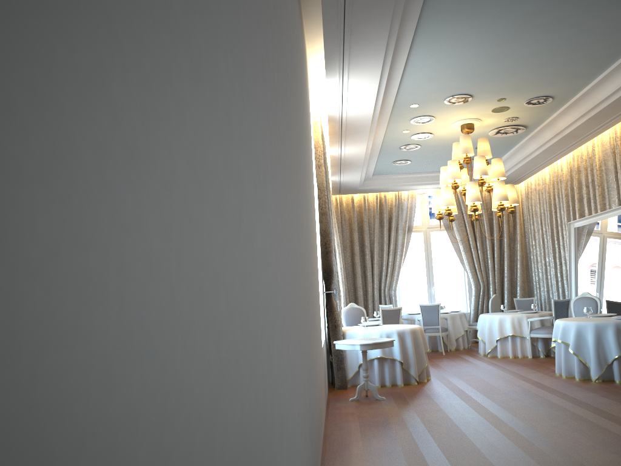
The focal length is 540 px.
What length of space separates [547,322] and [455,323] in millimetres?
2317

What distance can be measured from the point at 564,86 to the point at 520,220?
6613 mm

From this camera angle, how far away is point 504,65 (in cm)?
720

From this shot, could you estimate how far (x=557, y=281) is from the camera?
487 inches

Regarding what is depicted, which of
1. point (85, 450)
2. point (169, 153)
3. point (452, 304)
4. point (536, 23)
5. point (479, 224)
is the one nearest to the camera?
point (85, 450)

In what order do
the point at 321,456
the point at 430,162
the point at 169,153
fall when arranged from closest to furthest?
1. the point at 169,153
2. the point at 321,456
3. the point at 430,162

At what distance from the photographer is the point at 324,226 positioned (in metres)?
8.10

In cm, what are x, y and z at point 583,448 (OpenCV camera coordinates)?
(229, 181, 452)

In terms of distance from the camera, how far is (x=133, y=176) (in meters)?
0.58

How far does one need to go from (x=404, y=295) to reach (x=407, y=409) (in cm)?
1476

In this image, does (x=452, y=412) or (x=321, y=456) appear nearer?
(x=321, y=456)

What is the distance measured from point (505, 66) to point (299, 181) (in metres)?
4.89

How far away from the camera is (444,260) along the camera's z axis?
2096 cm

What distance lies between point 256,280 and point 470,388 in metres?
6.82

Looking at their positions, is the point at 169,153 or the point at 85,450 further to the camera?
the point at 169,153

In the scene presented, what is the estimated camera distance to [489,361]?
10122 millimetres

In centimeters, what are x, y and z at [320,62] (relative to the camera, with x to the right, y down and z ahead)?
(14, -234, 737)

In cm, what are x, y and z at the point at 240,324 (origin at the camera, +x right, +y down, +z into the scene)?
(-15, 20, 117)

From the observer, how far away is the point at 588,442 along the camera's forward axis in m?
4.69

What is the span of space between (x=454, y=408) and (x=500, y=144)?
21.7 feet

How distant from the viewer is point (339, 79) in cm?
672

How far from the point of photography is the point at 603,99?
811cm

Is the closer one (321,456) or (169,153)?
(169,153)
